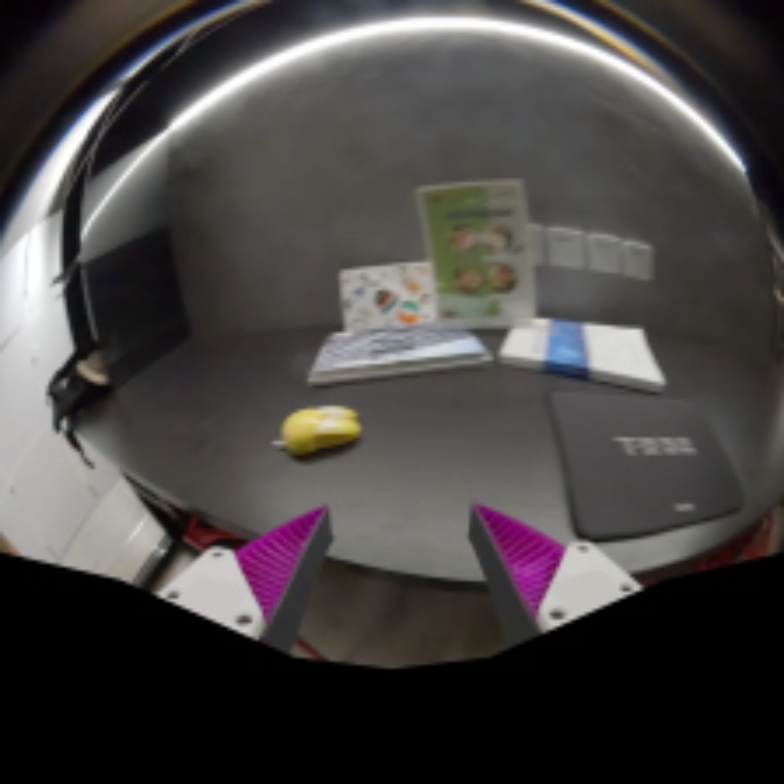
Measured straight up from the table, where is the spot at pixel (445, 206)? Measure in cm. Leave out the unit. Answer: 27.2
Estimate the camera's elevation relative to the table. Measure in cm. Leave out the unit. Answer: 22.7
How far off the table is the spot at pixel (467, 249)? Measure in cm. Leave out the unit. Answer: 18.0
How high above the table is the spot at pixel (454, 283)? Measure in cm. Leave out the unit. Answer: 10.8
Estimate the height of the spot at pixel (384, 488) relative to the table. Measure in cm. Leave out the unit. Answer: 0.0
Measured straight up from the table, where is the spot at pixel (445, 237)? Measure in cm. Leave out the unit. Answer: 20.6
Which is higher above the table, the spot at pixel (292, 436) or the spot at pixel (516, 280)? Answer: spot at pixel (516, 280)
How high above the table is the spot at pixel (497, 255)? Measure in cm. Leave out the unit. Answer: 16.8
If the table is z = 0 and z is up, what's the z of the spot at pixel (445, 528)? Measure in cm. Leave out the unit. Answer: 0.0
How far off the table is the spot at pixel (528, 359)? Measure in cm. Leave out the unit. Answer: 1.8
